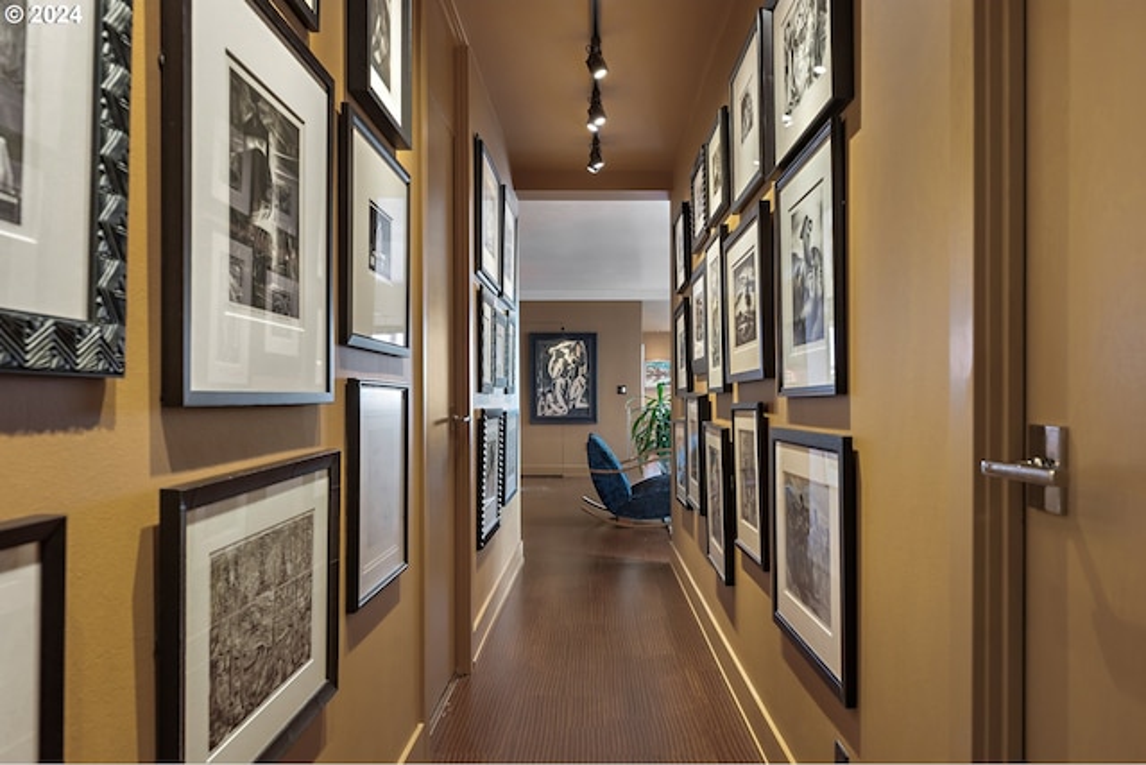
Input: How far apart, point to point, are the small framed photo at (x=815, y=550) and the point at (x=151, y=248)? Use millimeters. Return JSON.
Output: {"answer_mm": 1453}
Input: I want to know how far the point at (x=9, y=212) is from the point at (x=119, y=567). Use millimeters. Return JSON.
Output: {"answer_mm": 438}
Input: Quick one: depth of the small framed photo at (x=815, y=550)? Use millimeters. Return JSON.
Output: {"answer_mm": 1815}
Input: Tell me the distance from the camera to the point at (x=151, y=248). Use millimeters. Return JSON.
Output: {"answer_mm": 1038}
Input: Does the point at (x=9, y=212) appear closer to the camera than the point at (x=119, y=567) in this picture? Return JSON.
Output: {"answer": true}
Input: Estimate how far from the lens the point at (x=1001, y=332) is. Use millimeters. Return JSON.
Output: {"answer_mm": 1191}
